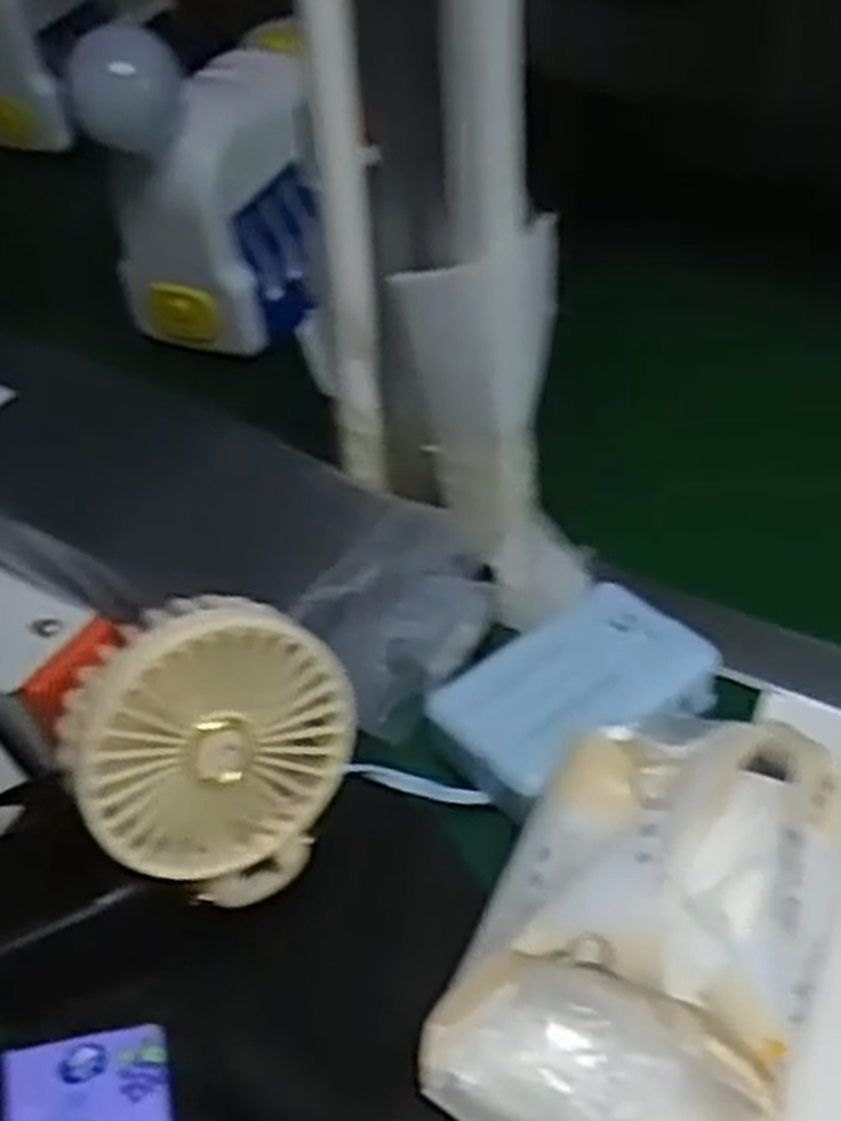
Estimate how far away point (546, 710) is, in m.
0.513
